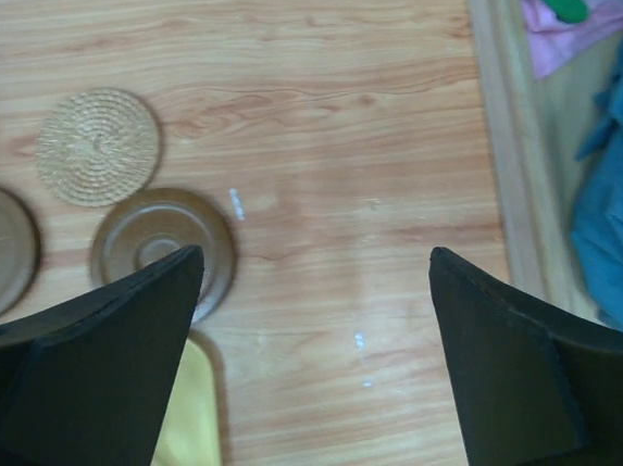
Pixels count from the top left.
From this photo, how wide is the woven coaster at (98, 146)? 4.0 inches.
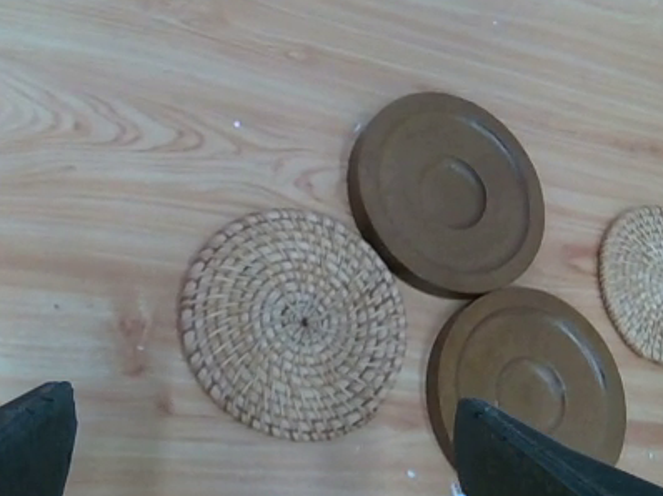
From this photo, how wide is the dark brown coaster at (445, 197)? 4.2 inches.
